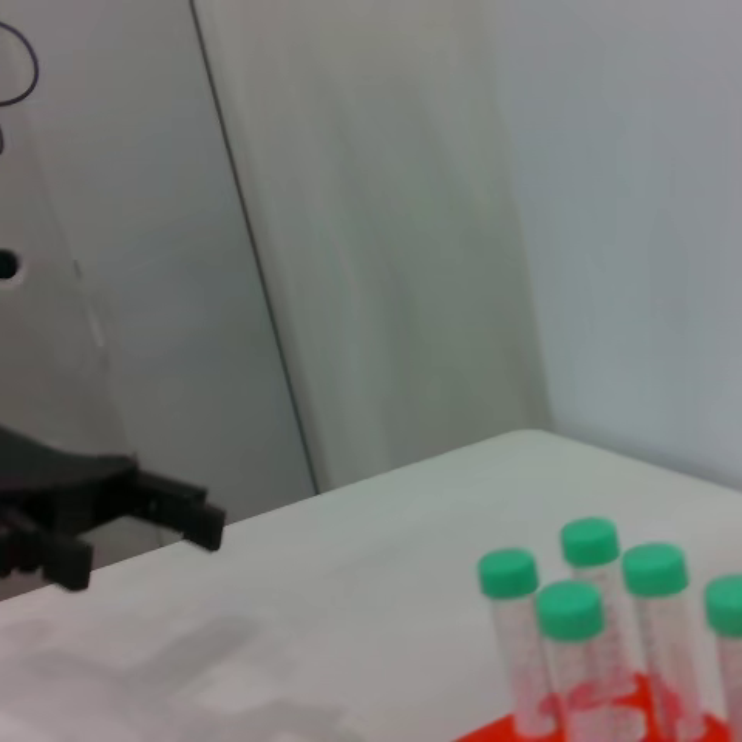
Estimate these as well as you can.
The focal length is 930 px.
The breadth of the tube caps is about 2 centimeters.
The tube caps has a depth from the camera of 31 centimeters.
